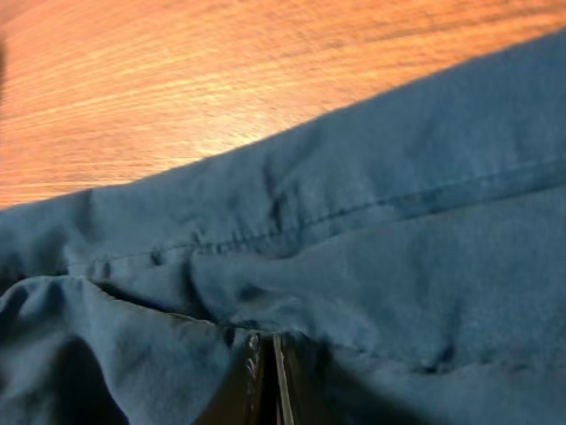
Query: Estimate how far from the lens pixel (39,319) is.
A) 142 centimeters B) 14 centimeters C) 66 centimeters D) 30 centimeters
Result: B) 14 centimeters
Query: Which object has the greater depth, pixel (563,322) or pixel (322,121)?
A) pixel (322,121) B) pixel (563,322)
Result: A) pixel (322,121)
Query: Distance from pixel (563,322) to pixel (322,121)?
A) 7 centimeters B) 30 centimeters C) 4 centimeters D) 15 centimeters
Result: A) 7 centimeters
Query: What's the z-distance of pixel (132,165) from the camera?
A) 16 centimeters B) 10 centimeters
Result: A) 16 centimeters
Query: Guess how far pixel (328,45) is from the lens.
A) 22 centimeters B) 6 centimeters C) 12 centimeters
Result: C) 12 centimeters
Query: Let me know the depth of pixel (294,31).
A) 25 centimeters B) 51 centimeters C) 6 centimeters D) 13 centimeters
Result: D) 13 centimeters
